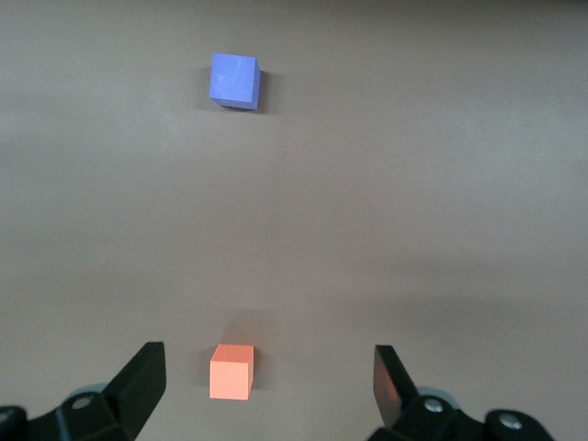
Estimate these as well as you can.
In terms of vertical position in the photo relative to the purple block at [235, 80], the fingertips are further down.
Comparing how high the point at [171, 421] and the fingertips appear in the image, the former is lower.
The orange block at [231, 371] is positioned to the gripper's left.
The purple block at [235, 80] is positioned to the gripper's left.
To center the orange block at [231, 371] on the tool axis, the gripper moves 85 millimetres to the left and 215 millimetres down.
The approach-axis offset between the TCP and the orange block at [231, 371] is 362 millimetres.
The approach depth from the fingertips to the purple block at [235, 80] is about 355 millimetres.
